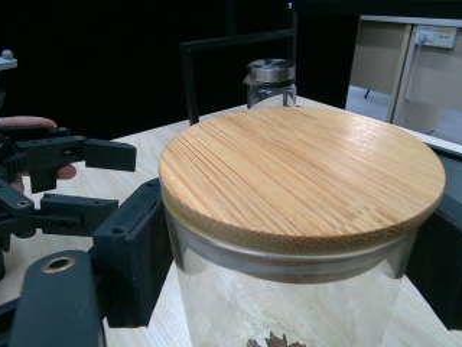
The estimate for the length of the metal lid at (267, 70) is 50 mm.
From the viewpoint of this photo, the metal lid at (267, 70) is 343 mm away.
